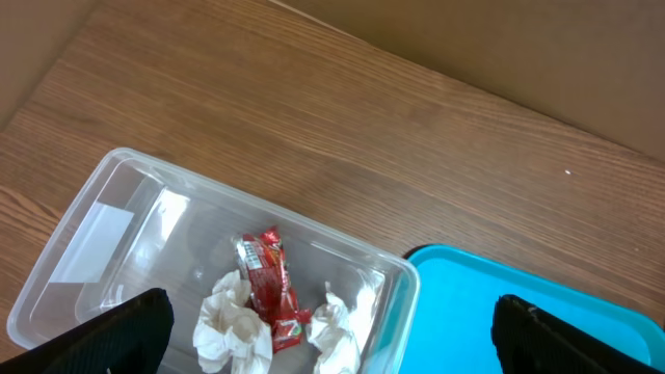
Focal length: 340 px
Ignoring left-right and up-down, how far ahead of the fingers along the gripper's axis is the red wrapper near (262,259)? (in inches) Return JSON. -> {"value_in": 8.6}
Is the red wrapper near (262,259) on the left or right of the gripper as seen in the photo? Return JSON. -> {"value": "left"}
